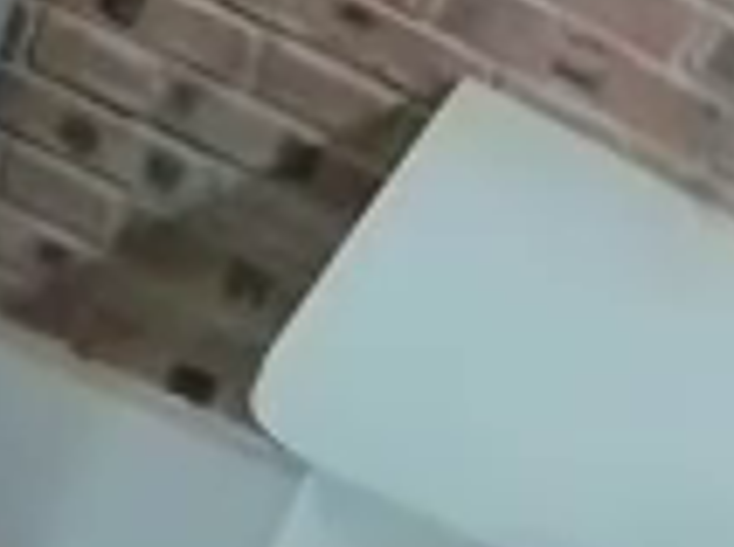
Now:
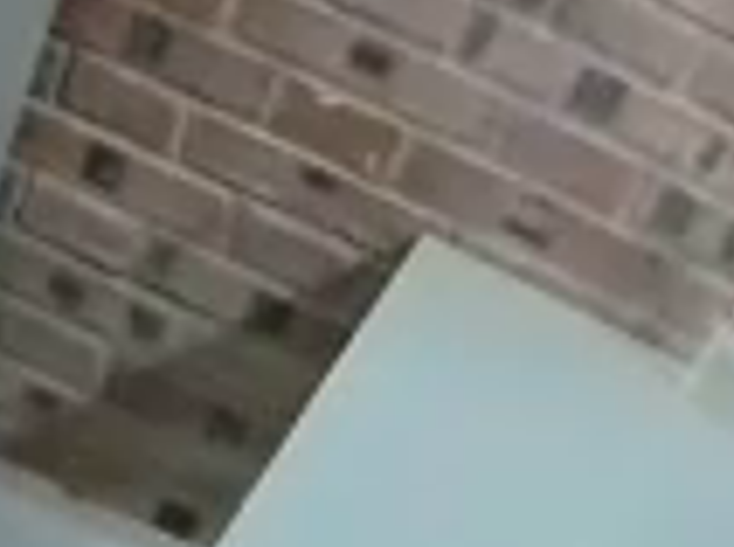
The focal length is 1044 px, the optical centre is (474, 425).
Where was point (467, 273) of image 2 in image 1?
[511, 117]
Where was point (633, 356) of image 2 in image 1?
[686, 211]
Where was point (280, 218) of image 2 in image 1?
[312, 56]
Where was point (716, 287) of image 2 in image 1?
out of view
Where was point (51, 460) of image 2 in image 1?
[61, 319]
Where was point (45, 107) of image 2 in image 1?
out of view
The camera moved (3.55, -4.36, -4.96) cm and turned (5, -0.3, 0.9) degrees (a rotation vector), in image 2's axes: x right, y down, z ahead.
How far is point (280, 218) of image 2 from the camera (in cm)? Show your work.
Match in image 1: (312, 56)
Lens distortion: too large to triangulate
Estimated depth ≈ 87.4 cm
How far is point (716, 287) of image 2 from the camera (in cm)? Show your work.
Match in image 1: out of view, so can't triangulate
Estimated depth ≈ 87.9 cm
